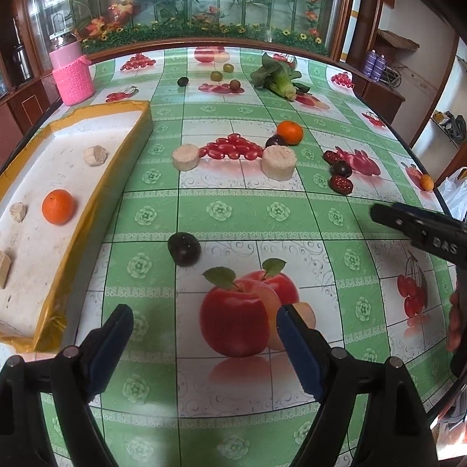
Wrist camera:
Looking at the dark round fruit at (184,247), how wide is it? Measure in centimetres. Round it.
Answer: Roughly 2 cm.
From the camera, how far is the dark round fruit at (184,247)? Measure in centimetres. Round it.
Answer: Roughly 16 cm.
